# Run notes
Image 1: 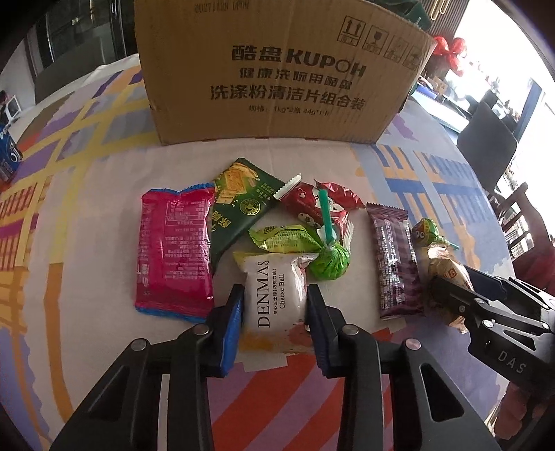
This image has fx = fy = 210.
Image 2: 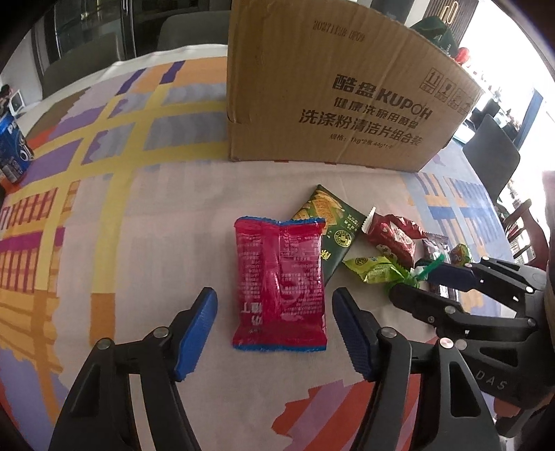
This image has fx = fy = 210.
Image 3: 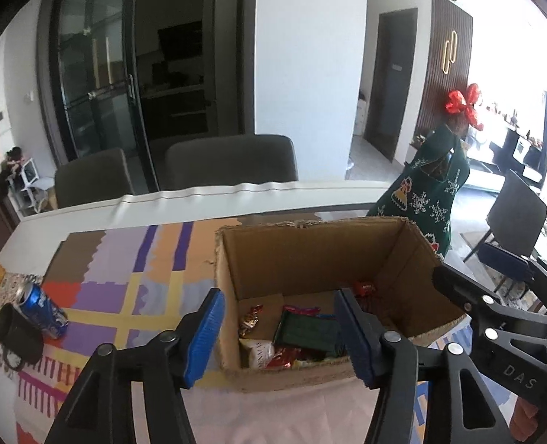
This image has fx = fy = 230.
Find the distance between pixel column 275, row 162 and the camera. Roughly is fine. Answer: 612 mm
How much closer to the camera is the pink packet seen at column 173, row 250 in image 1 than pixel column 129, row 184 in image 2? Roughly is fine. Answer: 43 mm
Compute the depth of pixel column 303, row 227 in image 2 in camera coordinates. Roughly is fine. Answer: 124 mm
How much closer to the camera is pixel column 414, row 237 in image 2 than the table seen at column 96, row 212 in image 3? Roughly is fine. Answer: 361 mm
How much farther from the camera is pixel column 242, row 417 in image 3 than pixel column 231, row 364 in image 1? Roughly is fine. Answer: 125 mm
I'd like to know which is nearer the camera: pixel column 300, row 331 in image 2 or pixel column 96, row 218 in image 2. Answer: pixel column 300, row 331 in image 2
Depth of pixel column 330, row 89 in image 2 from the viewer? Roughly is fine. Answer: 115 mm
